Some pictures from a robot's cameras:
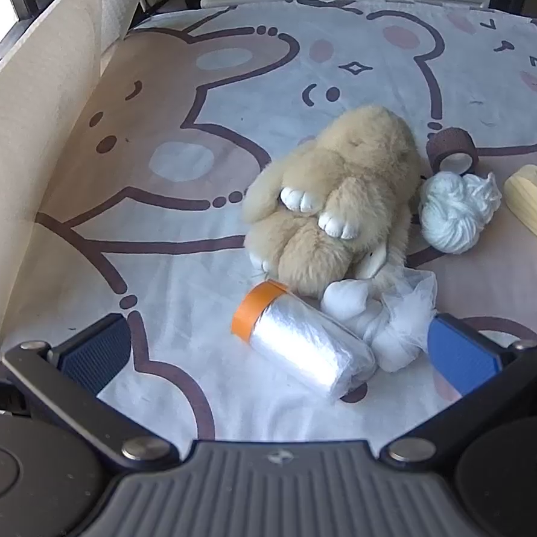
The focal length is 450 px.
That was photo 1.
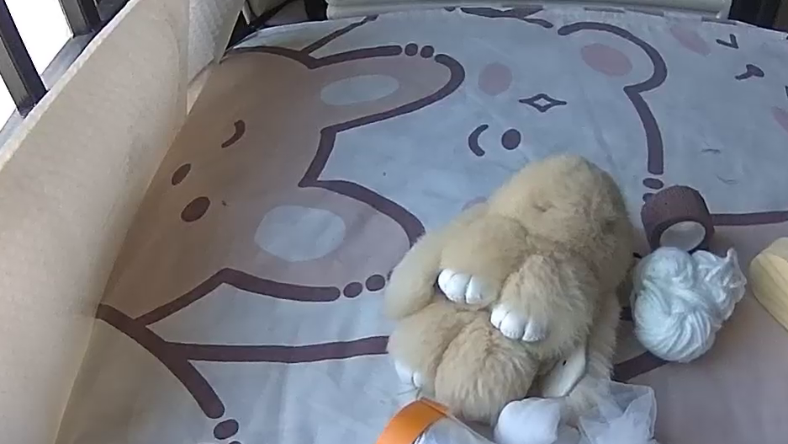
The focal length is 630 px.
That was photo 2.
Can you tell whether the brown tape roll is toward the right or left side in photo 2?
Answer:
right
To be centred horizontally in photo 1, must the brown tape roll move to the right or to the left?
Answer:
left
